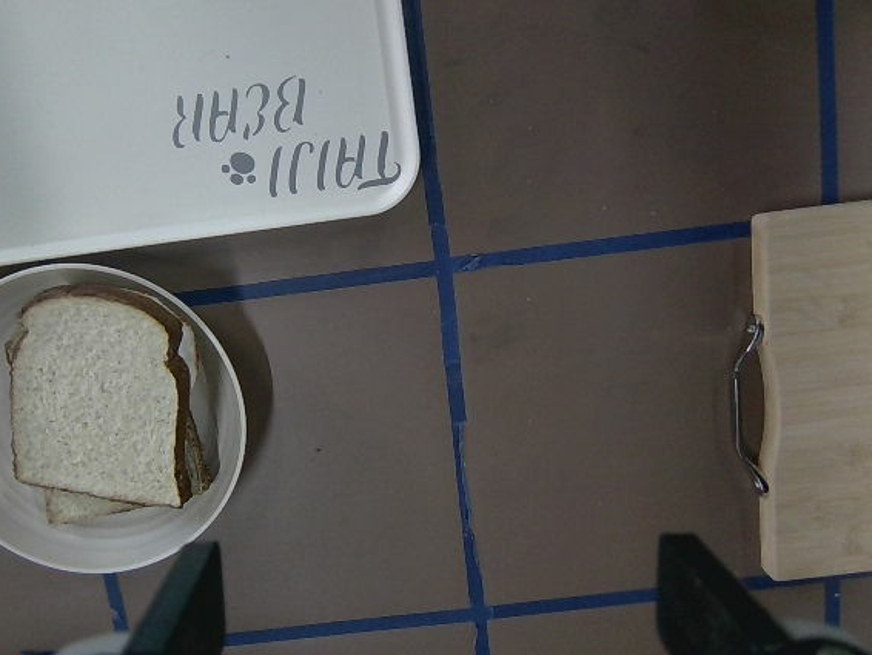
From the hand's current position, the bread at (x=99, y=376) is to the left.
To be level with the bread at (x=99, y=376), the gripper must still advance 10 in.
